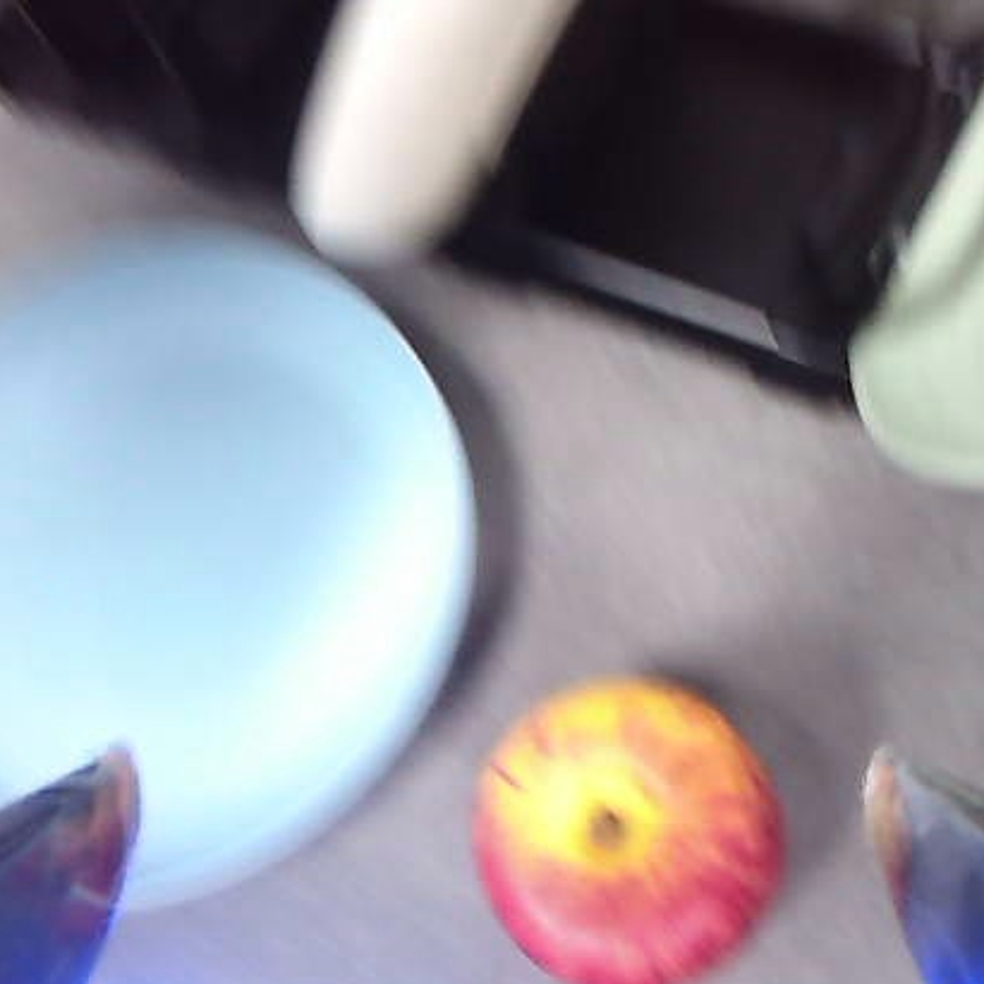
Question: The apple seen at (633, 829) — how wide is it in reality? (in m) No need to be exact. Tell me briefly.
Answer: I'd say 0.07 meters.

